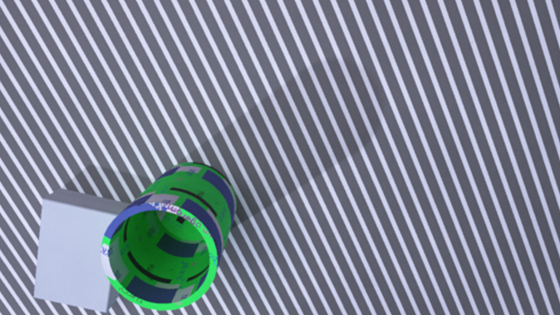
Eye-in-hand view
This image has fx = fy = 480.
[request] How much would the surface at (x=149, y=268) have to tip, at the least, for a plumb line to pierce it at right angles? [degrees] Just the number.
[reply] 90
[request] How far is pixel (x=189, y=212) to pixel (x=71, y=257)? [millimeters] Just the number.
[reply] 139
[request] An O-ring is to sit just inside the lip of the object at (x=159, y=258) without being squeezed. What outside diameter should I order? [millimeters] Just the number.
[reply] 56
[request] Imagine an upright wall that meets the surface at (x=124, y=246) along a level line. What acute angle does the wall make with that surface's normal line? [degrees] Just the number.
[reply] 90
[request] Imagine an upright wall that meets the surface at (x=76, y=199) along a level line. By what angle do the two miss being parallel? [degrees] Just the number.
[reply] 0
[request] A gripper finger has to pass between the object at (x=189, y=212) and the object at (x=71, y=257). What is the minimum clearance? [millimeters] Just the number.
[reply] 14
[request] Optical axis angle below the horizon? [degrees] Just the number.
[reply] 78
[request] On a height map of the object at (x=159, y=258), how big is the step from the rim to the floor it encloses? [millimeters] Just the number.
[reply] 96
